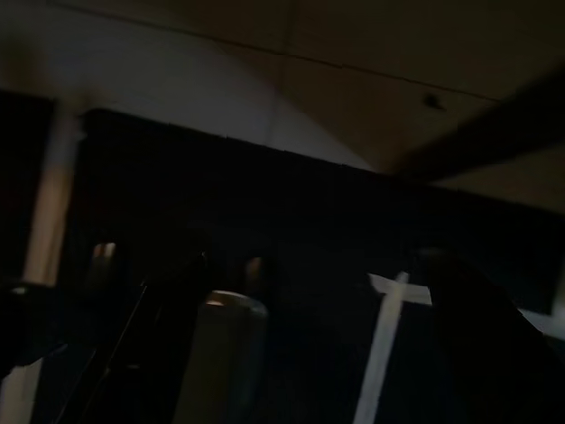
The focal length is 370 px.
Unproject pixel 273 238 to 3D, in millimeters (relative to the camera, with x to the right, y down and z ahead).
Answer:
(-17, 50, 683)

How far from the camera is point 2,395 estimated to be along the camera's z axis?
2.305ft

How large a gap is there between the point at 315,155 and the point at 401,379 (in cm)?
44.9

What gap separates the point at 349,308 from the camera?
0.678 metres

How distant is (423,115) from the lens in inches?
27.14

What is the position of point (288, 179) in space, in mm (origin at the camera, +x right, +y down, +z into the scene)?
(11, -62, 685)

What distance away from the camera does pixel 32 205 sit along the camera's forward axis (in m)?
0.692

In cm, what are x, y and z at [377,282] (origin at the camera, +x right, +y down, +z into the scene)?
(17.8, 13.2, 67.7)

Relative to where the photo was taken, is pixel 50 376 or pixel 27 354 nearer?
pixel 27 354

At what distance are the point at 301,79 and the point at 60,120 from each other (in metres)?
0.469

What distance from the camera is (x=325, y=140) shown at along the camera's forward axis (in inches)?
27.02

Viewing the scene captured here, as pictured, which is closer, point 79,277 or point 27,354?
point 27,354

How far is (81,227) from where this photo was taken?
0.691 metres

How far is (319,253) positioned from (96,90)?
1.738 feet

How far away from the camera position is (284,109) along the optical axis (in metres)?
0.690

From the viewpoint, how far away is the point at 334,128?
687 mm

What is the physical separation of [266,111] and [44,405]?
28.00 inches

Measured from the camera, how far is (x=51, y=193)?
2.270 ft

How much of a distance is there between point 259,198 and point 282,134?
12.7 cm

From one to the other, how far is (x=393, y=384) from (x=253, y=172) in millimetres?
476
